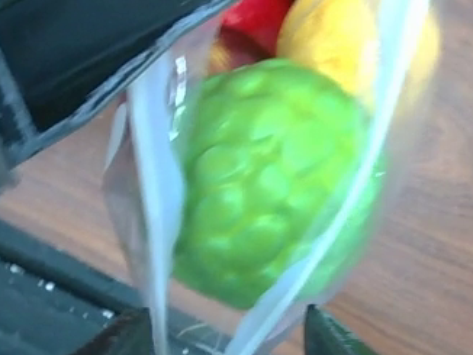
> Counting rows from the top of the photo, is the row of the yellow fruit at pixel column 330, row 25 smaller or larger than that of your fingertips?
Smaller
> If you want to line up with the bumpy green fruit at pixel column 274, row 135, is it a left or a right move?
right
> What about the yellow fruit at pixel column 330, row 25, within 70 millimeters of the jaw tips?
No
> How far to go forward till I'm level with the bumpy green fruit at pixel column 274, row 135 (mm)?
37
